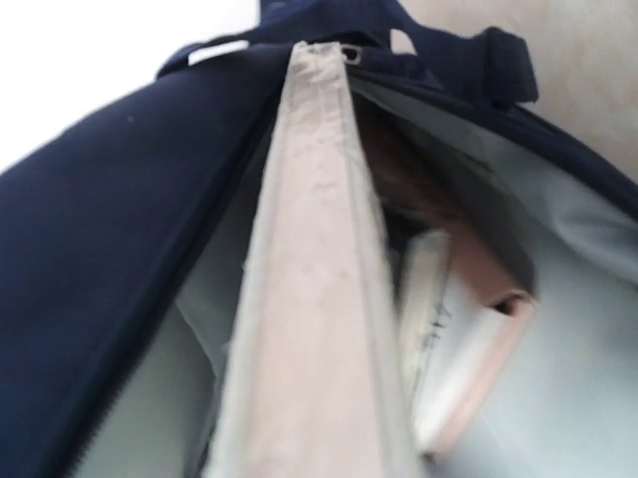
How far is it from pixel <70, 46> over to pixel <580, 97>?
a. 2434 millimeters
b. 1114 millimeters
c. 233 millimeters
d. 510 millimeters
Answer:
d
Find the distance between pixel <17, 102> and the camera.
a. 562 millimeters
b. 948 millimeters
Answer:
a
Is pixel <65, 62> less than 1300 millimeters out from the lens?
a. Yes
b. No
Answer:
a
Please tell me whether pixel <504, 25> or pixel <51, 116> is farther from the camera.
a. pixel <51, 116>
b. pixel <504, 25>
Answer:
a
